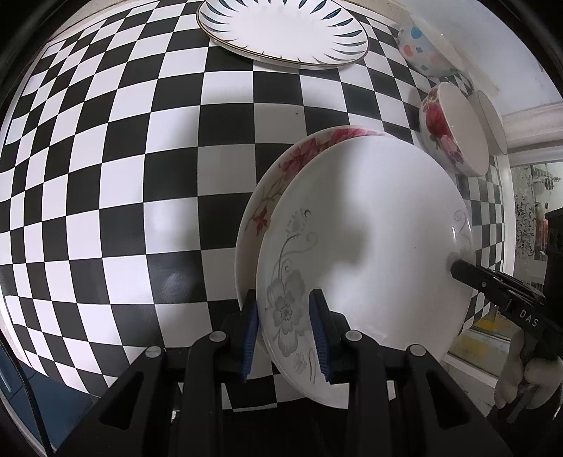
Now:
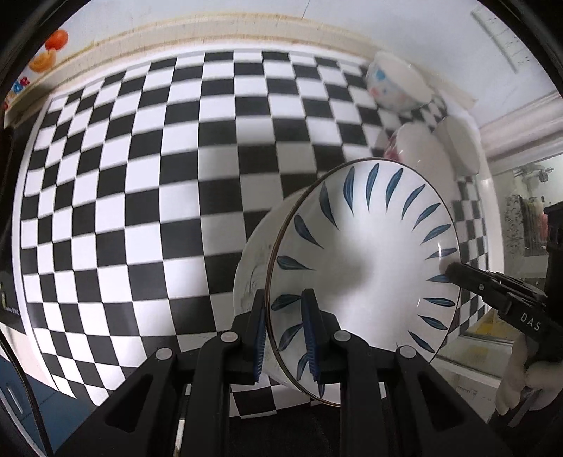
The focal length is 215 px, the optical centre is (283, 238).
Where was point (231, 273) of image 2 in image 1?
[230, 222]
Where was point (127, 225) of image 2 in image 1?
[105, 160]
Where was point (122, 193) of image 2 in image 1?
[105, 125]
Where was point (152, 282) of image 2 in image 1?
[127, 232]
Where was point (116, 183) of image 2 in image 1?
[100, 114]
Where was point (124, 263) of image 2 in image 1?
[96, 207]
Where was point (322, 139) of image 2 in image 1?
[352, 81]
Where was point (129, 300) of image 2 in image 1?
[99, 255]
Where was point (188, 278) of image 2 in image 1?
[173, 227]
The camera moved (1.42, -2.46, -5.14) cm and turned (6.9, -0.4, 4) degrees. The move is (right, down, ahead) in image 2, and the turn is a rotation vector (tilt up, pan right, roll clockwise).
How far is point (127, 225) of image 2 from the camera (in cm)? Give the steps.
Match in image 1: (105, 160)
Lens distortion: too large to triangulate
Estimated depth ≈ 18.2 cm
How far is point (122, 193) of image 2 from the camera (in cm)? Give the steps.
Match in image 1: (105, 125)
Lens distortion: too large to triangulate
Estimated depth ≈ 18.3 cm
